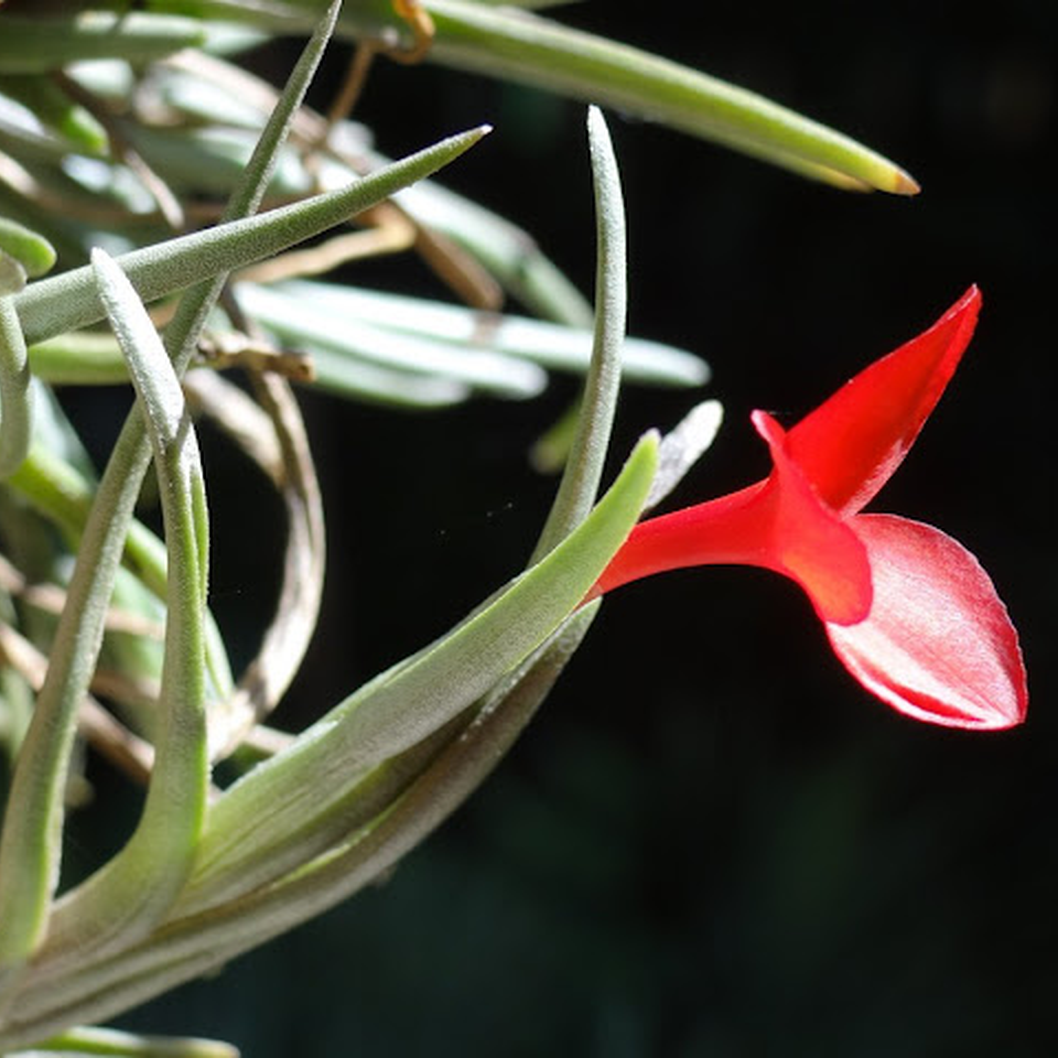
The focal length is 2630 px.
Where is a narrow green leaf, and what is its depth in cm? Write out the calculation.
Pixel: (179, 706)
Edge pixels: (113, 263), (133, 937)
Span in the image = √((133 − 113)² + (937 − 263)²) = 674 px
True span ≈ 3.9 cm
Depth = focal length × true span ÷ span in the image = 2630 × 3.9 ÷ 674 = 15.2 cm
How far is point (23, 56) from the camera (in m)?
0.173
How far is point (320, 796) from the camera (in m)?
0.154
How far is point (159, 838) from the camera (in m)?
0.154
